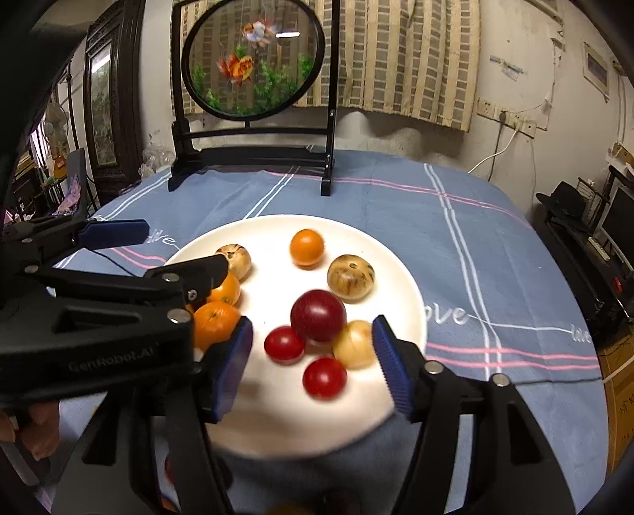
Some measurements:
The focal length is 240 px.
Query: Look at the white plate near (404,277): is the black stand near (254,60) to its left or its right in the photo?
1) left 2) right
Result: 1
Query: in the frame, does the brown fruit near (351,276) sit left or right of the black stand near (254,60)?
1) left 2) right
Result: 2
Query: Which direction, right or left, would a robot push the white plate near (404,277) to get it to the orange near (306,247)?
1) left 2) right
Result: 1
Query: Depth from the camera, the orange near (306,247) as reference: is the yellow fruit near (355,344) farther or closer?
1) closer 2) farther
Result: 1
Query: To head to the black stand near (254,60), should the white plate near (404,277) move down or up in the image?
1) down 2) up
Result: 2
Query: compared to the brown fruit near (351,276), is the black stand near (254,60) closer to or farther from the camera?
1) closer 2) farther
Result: 2
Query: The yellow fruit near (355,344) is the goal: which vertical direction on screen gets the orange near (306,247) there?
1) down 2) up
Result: 1
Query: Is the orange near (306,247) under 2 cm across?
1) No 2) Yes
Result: 1
